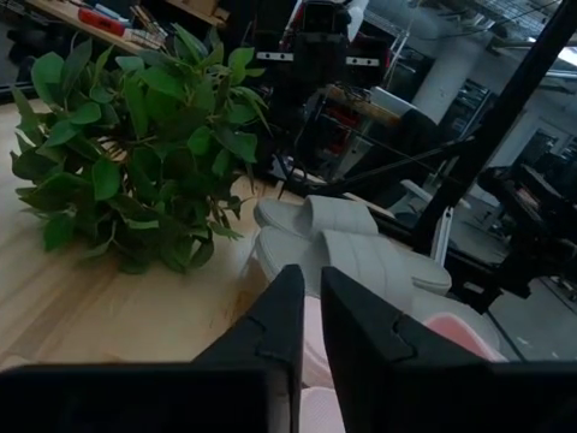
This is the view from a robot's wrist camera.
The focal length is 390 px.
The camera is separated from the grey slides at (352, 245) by 0.37 metres.
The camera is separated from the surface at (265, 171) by 0.75 metres.
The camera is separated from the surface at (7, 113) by 0.52 metres.
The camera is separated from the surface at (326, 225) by 0.41 metres.
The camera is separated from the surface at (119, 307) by 0.31 metres.
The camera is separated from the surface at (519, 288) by 0.85 metres.
